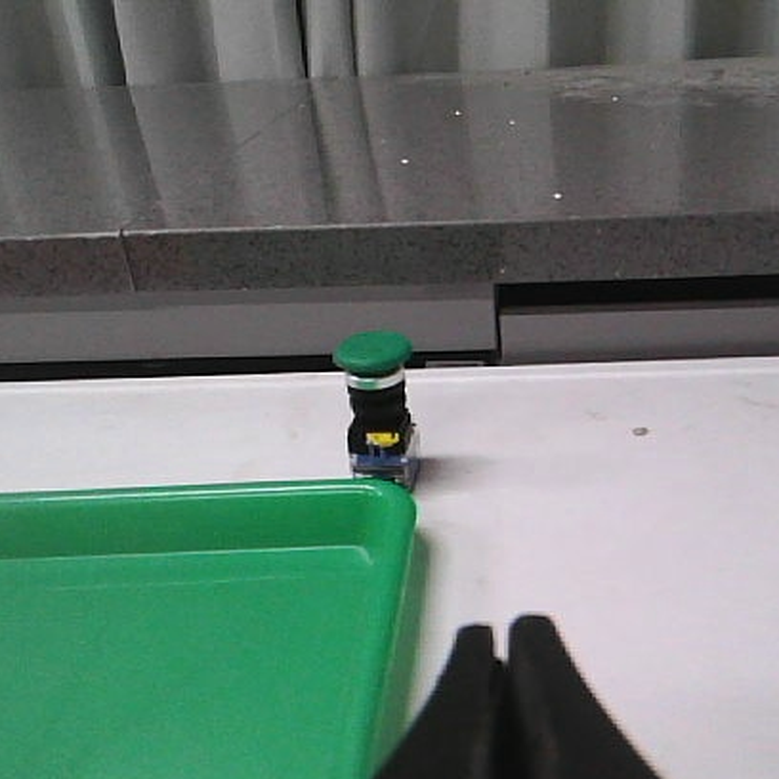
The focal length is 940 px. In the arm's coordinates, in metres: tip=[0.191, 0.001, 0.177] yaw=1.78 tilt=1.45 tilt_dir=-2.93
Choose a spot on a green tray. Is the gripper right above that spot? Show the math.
Green tray: at (125, 669)
Going straight down, the gripper lands: below the image
Gap right in the image: about -0.163 m
Gap up in the image: about 0.202 m
Image right, in the arm's axes = (cos(yaw), sin(yaw)) = (cos(1.78), sin(1.78)) = (-0.208, 0.978)
Image up, in the arm's axes = (-sin(yaw), cos(yaw)) = (-0.978, -0.208)
Move = gap right * image right + gap up * image up = -0.163 * (-0.208, 0.978) + 0.202 * (-0.978, -0.208) = (-0.164, -0.201) m
New position = tip + move = (0.191, 0.001) + (-0.164, -0.201) = (0.027, -0.200) m
Distance to move = sqrt((-0.164)^2 + (-0.201)^2) = 0.259 m
Lined up (within 0.02 m)? 0.259 >= 0.02, so no
